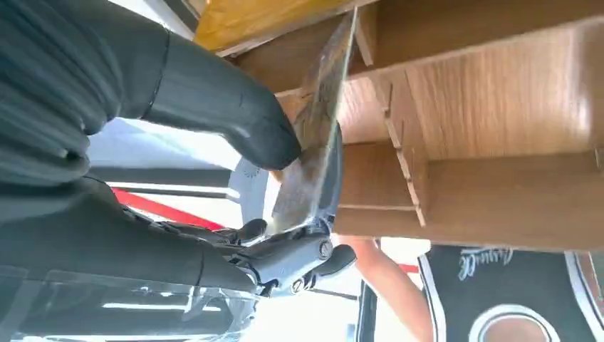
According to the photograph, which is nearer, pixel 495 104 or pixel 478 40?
pixel 478 40

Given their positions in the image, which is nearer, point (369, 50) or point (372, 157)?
point (369, 50)

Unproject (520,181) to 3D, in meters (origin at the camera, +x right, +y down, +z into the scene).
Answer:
(0.146, 0.005, 0.205)

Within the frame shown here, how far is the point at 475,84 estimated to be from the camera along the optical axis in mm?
178

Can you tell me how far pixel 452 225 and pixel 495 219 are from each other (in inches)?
1.04

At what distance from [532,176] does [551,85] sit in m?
0.064

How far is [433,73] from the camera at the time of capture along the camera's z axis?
18.0cm

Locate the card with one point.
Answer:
[317, 136]

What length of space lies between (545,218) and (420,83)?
0.381ft

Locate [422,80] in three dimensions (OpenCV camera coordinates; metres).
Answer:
(0.072, -0.056, 0.186)

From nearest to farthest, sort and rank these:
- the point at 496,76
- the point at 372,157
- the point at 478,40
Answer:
the point at 478,40
the point at 496,76
the point at 372,157

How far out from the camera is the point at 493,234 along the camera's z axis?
200mm

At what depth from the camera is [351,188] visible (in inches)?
9.01

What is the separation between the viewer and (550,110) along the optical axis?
179 millimetres

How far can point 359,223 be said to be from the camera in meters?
0.241

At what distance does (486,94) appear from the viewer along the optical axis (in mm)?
182

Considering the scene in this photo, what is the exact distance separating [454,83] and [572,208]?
10.7 cm

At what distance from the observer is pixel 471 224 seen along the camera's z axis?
0.208m
